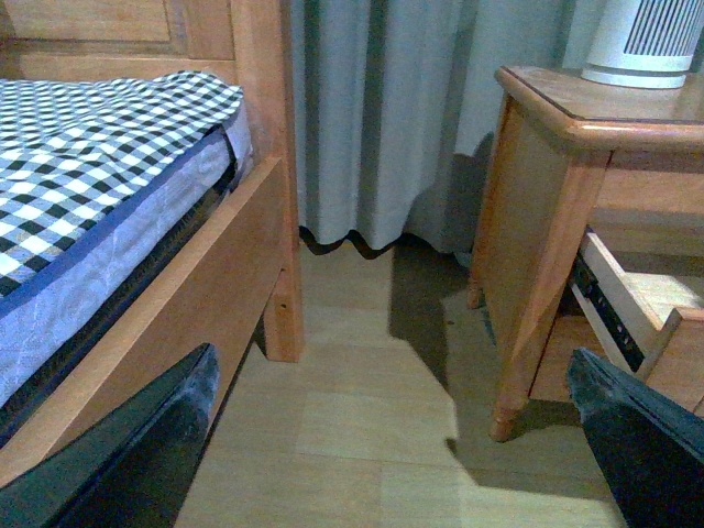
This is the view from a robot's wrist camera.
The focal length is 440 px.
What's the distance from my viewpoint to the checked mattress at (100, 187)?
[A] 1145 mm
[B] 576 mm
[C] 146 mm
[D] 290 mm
D
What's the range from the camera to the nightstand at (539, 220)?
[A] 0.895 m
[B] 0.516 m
B
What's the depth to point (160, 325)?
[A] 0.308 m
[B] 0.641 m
A
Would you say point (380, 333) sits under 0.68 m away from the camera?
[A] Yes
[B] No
B
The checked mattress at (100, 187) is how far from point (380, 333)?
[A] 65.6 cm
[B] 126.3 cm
A
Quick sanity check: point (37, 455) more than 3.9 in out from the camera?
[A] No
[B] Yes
B
